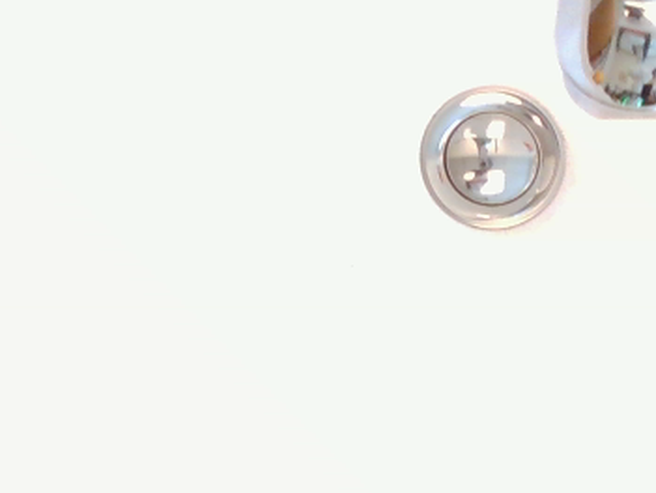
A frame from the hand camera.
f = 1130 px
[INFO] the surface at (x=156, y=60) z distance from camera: 47.8 cm
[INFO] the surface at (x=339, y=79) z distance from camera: 47.6 cm
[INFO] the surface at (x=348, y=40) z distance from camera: 47.7 cm
